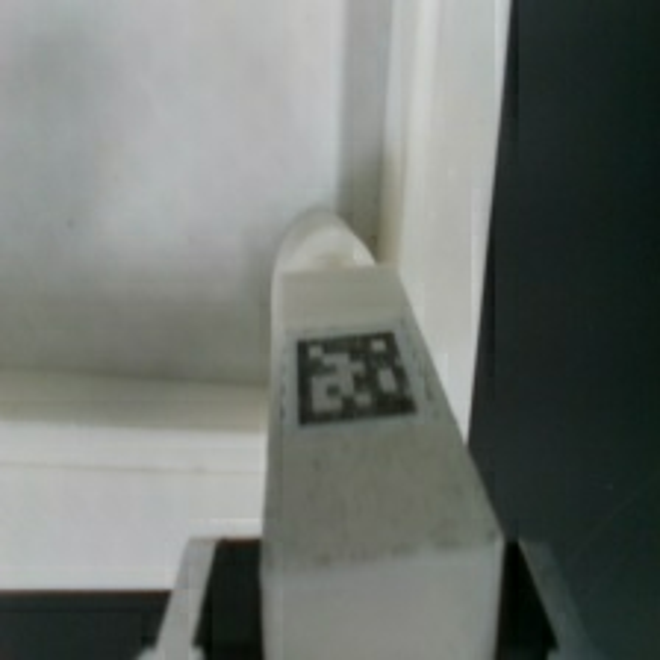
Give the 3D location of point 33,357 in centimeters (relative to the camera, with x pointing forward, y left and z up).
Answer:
(14.0, 9.0, -0.6)

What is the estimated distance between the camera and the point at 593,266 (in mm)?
182

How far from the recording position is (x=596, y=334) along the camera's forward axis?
0.187 metres

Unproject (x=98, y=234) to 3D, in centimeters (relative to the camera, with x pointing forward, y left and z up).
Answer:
(13.9, 7.0, 1.5)

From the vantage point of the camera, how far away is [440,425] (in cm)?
7.5

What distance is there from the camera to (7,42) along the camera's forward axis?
0.128 meters

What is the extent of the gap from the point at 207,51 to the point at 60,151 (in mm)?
45

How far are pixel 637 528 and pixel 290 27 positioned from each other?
0.190 m

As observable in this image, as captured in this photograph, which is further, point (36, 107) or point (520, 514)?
point (520, 514)

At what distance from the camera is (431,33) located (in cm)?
12.7

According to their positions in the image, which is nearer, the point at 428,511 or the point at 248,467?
the point at 428,511

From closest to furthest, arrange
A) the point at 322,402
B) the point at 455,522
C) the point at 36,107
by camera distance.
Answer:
1. the point at 455,522
2. the point at 322,402
3. the point at 36,107

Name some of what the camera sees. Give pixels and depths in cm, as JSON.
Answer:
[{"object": "leg", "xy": [360, 416], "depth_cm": 8.1}]

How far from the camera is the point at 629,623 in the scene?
0.697ft

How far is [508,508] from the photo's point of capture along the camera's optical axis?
189 millimetres

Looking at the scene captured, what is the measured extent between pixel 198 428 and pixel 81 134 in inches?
2.32

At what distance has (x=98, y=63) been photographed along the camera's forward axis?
0.133 meters

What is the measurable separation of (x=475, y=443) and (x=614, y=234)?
2.79 inches
